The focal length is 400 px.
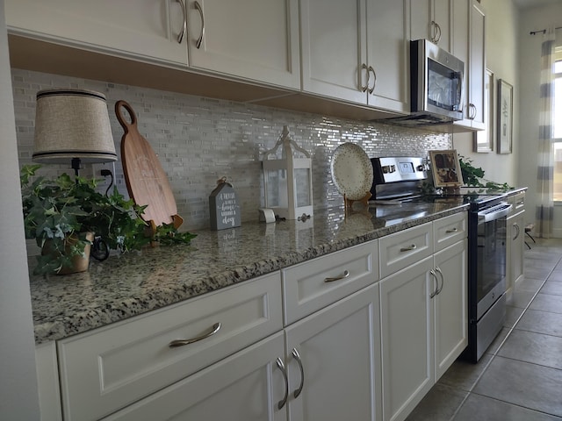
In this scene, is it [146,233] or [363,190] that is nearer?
[146,233]

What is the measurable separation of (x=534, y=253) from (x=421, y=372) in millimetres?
3829

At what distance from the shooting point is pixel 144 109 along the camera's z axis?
1.40 m

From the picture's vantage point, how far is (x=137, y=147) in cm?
128

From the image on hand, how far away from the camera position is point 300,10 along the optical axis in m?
1.51

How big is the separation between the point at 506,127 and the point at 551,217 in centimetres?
147

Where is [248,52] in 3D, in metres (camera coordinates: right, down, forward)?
(-0.11, -0.52, 1.33)

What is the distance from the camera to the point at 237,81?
1.32 meters

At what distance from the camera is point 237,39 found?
1284 mm

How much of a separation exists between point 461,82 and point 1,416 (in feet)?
9.70

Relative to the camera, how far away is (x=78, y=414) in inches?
24.7

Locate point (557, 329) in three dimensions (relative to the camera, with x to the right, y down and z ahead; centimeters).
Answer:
(179, 77, 262)

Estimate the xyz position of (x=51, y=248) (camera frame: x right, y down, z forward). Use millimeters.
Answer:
(-488, 81, 855)

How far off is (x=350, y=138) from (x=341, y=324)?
1.45 metres

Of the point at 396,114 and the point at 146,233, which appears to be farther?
the point at 396,114

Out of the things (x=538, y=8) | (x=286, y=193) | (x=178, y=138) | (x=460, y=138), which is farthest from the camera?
(x=538, y=8)

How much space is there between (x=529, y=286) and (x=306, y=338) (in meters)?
3.28

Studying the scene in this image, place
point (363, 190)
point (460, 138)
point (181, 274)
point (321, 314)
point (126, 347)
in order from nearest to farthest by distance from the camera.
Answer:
1. point (126, 347)
2. point (181, 274)
3. point (321, 314)
4. point (363, 190)
5. point (460, 138)

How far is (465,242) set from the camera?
7.15 ft

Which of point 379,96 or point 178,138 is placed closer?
point 178,138

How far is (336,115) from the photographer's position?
225 cm

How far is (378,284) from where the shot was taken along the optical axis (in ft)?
4.62

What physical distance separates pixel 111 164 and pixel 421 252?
126cm
